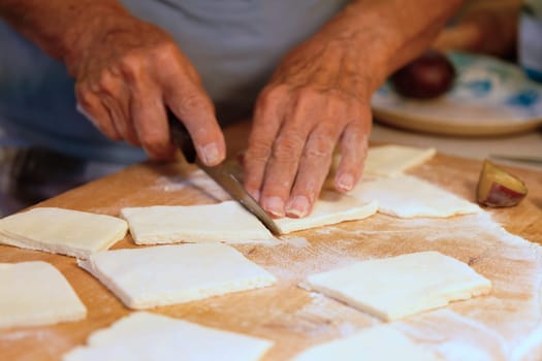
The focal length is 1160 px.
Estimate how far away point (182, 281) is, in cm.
66.2
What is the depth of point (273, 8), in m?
0.92
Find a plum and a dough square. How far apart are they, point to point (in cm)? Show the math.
Plum: pixel (424, 76), depth ≈ 98.8 cm
Dough square: pixel (174, 272), depth ≈ 67.0 cm
Gap across the image ≈ 23.5 cm
Depth gap = 98.8 - 67.0 = 31.8 cm
Total distance = √(gap across the image² + depth gap²) = √(23.5² + 31.8²) = 39.5 cm
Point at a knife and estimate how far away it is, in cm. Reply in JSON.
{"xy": [218, 173], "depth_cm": 79.7}
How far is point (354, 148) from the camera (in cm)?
78.6
